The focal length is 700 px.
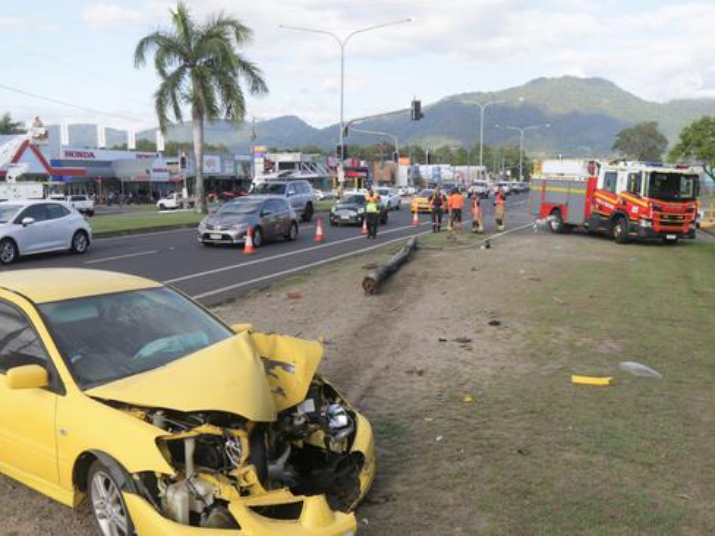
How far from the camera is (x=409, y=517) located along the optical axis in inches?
165

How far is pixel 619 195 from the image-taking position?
23771 millimetres

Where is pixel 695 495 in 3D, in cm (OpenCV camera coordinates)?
(216, 146, 448)

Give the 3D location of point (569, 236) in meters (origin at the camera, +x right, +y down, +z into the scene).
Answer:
(7.82, -1.16, 25.87)

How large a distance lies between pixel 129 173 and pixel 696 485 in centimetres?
6935

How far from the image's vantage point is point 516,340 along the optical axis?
8.84m

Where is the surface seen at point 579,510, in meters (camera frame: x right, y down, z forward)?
(1.35, 1.48, 4.28)

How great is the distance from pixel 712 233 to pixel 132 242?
22.1 meters

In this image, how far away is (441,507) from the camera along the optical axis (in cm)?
432

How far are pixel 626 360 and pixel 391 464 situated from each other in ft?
13.2

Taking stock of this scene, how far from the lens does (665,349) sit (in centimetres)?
842

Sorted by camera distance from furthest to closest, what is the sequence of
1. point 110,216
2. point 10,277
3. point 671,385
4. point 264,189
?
point 110,216, point 264,189, point 671,385, point 10,277

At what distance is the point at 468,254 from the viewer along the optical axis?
61.4 feet

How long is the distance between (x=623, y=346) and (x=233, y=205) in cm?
1523

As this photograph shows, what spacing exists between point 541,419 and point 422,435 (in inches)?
42.9

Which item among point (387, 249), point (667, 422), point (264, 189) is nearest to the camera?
point (667, 422)

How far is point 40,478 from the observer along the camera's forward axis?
4051mm

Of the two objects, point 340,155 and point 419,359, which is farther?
point 340,155

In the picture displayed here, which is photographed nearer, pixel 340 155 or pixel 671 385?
pixel 671 385

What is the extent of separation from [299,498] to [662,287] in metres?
11.5

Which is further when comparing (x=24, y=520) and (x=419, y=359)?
(x=419, y=359)

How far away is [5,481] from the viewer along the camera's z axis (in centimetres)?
465

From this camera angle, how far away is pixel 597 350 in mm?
8310
